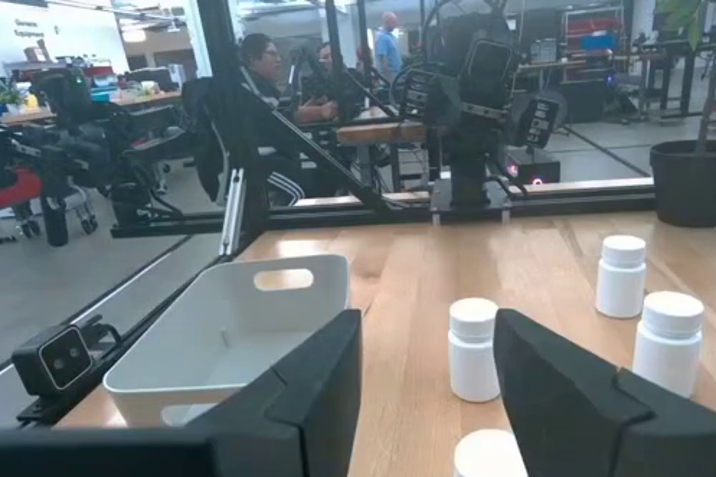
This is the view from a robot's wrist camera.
Poking the bottle at (623, 264) so it drifts toward the cap at (471, 311): left or right side, as the camera sees it?
A. left
B. right
B. right
Which side of the bottle at (623, 264), right or left from the camera's view, is nearer to the cap at (471, 311) for a hand to reach in?
A. left
B. right
A. left
